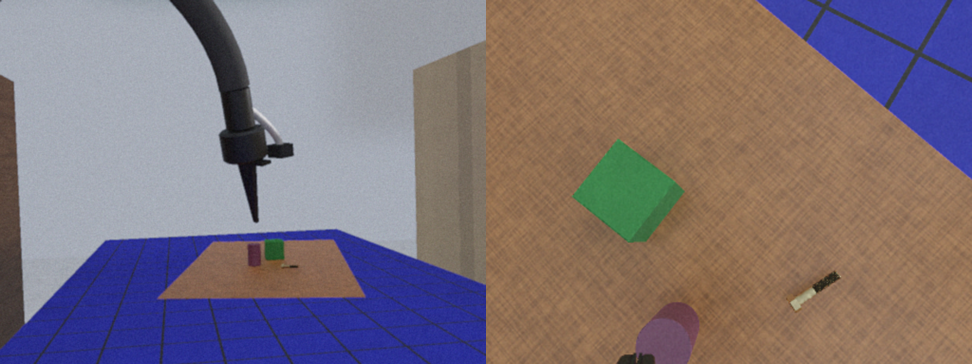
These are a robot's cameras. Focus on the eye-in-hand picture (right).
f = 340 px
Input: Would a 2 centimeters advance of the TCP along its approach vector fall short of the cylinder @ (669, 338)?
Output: Yes.
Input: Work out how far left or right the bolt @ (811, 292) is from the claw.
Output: 7.5 centimeters right.
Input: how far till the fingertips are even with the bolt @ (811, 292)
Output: 6.0 centimeters.
